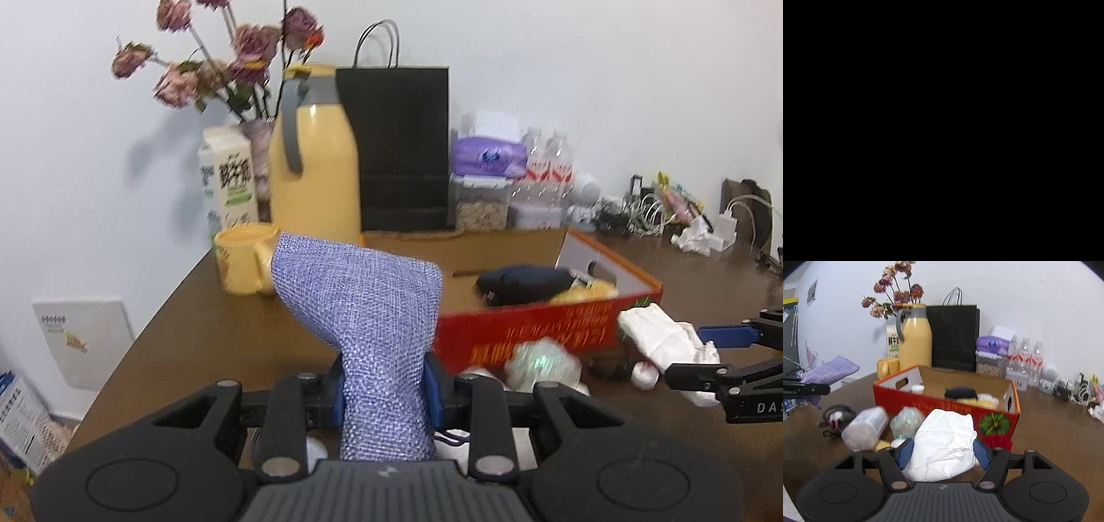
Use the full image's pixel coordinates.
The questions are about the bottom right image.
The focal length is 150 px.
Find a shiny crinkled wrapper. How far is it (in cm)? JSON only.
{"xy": [907, 421], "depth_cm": 24.3}
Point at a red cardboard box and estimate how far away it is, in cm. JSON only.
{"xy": [933, 404], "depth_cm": 28.4}
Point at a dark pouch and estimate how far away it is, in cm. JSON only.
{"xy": [960, 392], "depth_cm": 31.8}
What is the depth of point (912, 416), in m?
0.25
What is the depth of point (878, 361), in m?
0.58
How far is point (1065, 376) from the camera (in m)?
0.55
